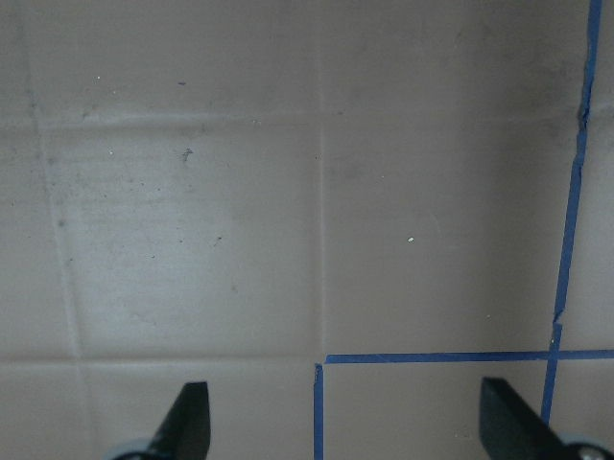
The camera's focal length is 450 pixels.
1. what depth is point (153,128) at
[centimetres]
40 cm
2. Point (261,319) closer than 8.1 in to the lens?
No
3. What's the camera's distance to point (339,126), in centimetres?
40 cm
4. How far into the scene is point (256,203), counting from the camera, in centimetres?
41 cm
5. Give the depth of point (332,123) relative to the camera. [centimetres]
40 cm
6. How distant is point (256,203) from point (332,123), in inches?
4 in
